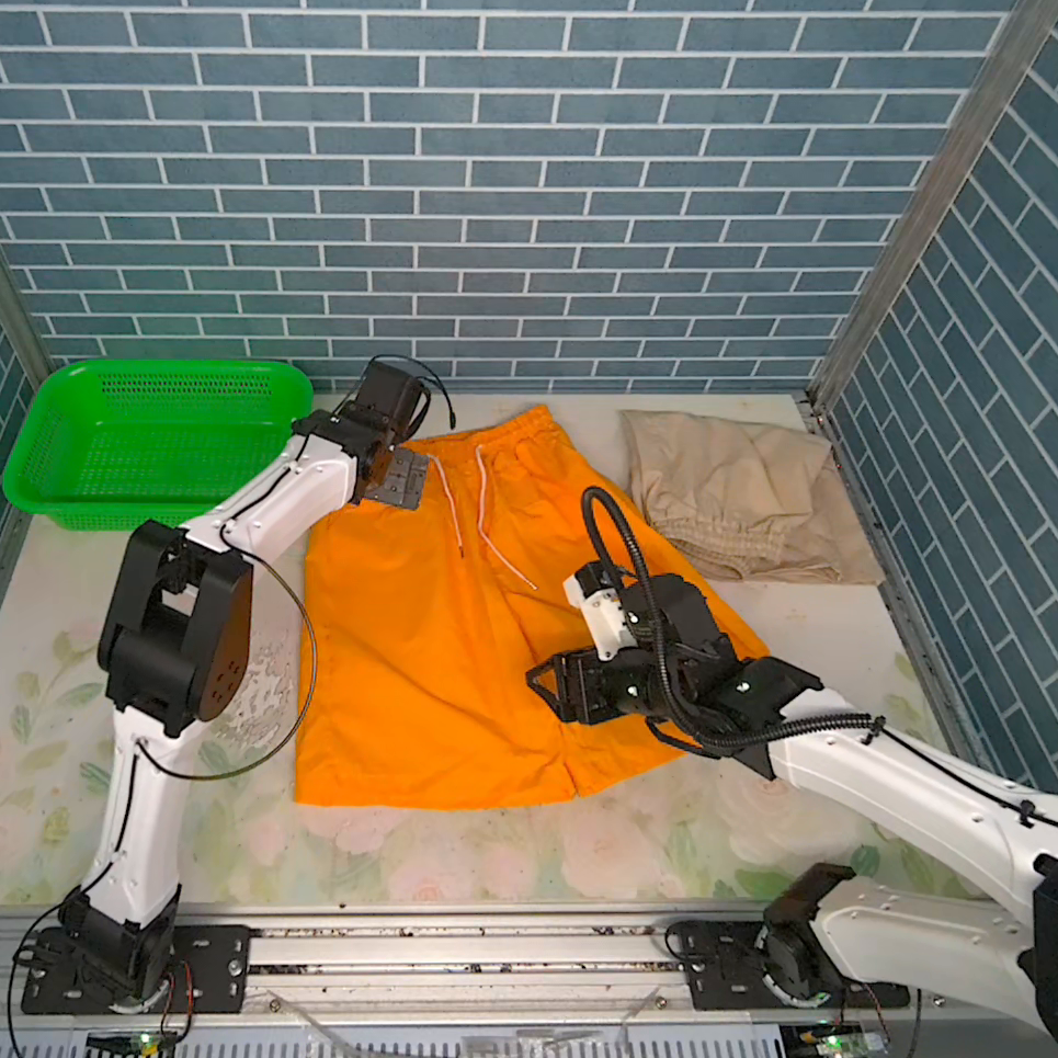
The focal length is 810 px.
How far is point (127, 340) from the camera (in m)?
1.211
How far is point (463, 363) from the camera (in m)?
1.251
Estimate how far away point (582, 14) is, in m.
0.859
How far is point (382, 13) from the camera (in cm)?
86.0
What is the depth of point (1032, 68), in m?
0.874
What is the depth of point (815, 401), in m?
1.281
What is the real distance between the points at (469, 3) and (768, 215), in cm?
47.4
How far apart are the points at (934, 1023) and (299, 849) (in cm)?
59.0
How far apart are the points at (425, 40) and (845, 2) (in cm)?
44.7
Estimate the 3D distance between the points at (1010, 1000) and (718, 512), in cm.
62.6
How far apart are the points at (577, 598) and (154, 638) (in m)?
0.410
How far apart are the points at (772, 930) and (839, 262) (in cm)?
84.1
